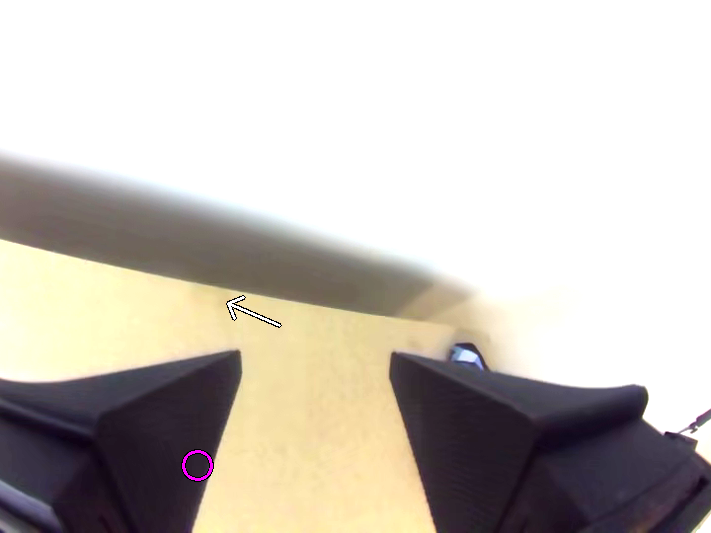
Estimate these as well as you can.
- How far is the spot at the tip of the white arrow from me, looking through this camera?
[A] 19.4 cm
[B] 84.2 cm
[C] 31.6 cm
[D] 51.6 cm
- C
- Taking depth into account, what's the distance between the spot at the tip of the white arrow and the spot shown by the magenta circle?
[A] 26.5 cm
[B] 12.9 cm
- A
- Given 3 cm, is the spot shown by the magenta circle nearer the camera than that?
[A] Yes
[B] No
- B
